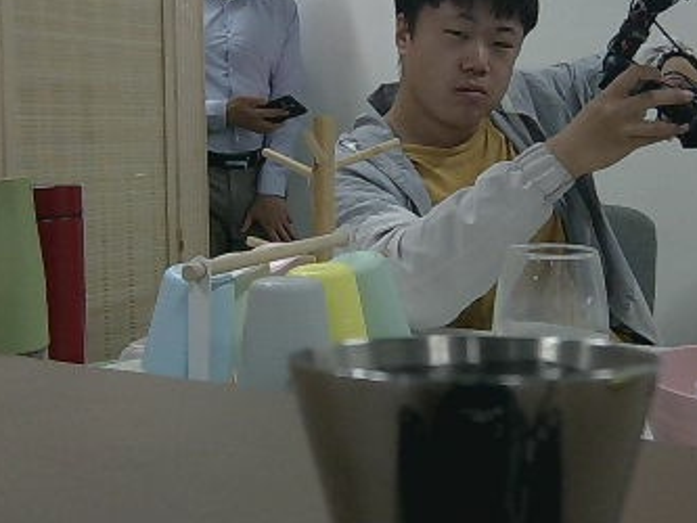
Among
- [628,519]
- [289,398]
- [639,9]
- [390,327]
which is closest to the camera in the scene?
[628,519]

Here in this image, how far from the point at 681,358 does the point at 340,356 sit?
0.660m

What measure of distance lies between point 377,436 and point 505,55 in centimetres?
115.1

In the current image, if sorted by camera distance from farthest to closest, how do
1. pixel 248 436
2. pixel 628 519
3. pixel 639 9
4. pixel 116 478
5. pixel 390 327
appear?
pixel 639 9 > pixel 390 327 > pixel 248 436 > pixel 116 478 > pixel 628 519

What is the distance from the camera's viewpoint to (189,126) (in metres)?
2.102

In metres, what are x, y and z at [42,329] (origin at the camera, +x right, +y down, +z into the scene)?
(-0.268, 0.059, 0.875)

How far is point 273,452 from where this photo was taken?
0.527 metres

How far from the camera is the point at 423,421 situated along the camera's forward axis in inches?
4.82

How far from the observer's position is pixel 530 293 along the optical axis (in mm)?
619

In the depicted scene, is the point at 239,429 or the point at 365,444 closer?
the point at 365,444

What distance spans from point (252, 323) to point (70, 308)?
267mm

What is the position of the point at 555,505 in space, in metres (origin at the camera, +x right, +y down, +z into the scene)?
(0.026, 0.030, 0.123)

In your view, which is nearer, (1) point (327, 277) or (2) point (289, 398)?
(2) point (289, 398)

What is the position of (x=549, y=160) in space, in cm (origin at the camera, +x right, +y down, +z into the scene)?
(22.6, -11.4, 108.2)

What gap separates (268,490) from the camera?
1.563 feet

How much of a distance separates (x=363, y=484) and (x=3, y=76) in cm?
165.7

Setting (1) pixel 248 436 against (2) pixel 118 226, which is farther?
(2) pixel 118 226

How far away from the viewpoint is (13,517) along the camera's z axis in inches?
17.70

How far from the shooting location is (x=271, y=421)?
1.905ft

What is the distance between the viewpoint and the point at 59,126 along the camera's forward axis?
1.762 metres

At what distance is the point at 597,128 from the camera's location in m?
1.068

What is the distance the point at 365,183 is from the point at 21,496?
0.838 metres

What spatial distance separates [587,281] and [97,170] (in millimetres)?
1386
